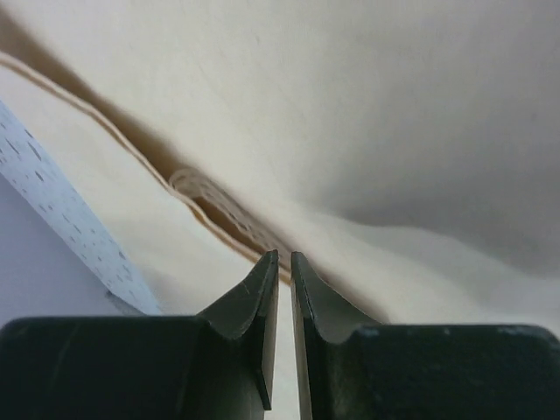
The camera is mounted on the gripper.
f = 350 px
The surface at (418, 310) is at a depth of 17.1 cm.
From the viewpoint of this photo, the surface at (518, 115) is 8.9 cm away.
The additional distance from the camera to the surface at (345, 250), beyond the surface at (188, 33), is 3.8 cm.
The distance of the surface at (533, 276) from the surface at (188, 33) is about 15.7 cm.
The surface at (250, 192) appears at a camera distance of 18.5 cm.
Measured from the camera, the surface at (90, 115) is 20.3 cm away.
